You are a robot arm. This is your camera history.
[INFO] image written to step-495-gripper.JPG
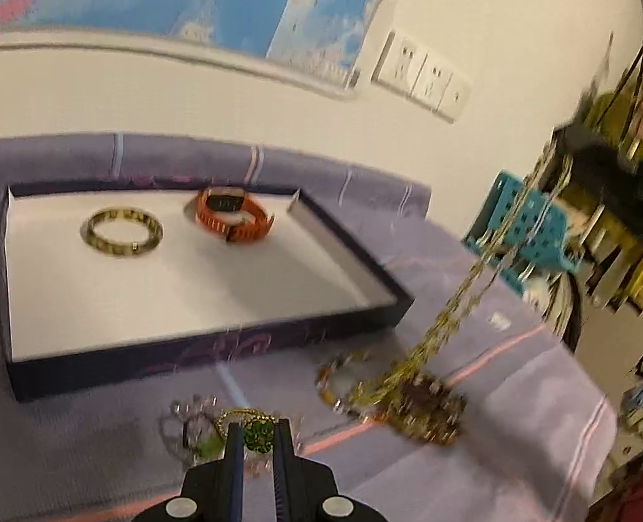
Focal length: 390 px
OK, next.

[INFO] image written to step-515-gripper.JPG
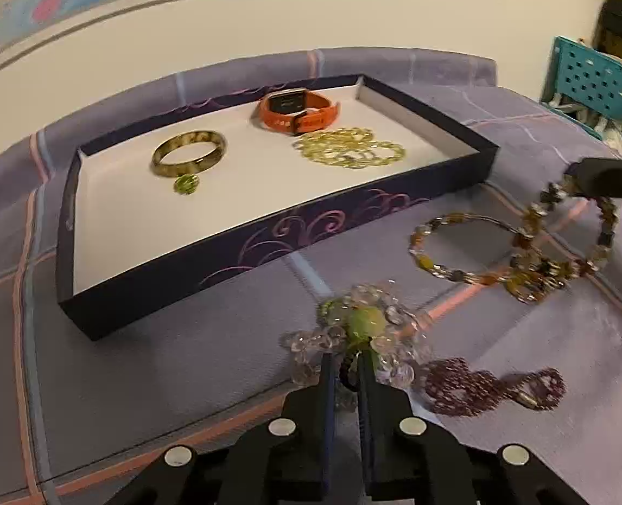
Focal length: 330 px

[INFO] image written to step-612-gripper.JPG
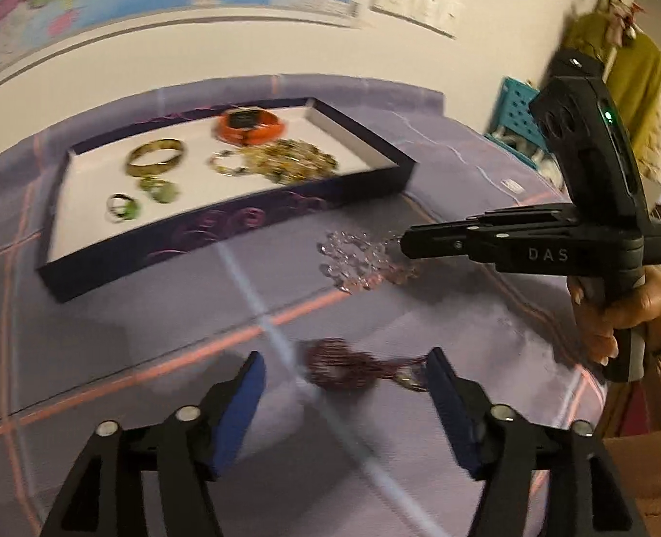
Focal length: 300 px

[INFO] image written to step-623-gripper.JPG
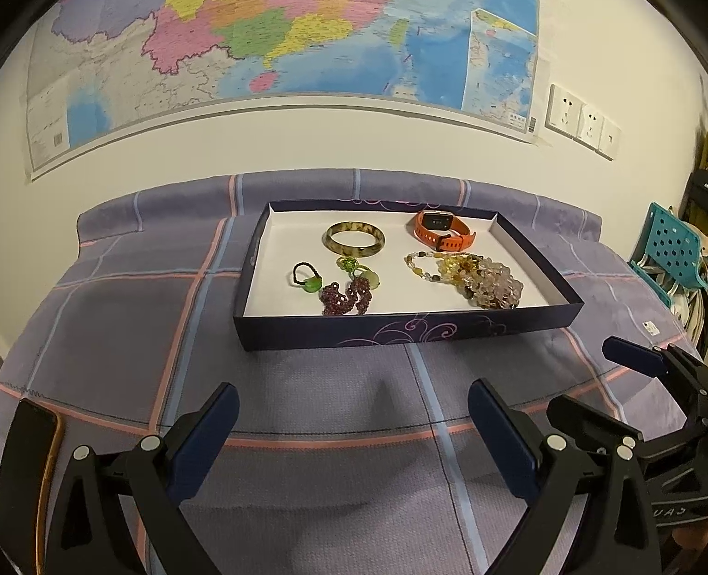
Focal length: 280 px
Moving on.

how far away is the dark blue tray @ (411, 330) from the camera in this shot 7.4 inches.
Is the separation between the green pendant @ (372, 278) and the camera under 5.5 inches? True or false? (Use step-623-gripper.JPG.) False.
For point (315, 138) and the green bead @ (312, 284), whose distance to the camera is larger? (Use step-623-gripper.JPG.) Point (315, 138).
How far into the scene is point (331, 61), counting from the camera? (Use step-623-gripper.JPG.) 11.1 inches.
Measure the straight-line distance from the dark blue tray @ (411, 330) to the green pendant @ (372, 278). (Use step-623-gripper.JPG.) 2.6 inches.
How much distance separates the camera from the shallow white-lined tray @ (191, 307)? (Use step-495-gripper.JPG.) 9.6 inches.
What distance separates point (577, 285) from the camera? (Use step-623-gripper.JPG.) 11.1 inches.
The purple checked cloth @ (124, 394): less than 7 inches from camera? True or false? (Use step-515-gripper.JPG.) True.
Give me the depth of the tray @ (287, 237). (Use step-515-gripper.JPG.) 6.7 inches.
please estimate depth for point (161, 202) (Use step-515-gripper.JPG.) 8.3 inches.
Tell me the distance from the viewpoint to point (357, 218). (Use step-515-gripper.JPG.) 7.4 inches.
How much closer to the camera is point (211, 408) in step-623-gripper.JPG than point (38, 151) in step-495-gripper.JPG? 7.9 inches.
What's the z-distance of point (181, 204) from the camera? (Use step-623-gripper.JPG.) 13.4 inches.
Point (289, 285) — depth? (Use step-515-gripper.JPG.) 6.5 inches.
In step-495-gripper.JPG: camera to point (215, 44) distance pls 14.2 inches.
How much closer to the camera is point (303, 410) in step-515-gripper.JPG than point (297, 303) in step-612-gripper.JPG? 2.9 inches.
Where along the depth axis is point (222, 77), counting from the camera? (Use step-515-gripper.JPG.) 13.0 inches.
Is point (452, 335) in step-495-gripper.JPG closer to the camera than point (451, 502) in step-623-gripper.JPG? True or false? False.
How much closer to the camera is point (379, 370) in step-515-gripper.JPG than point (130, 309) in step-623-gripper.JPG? 2.4 inches.
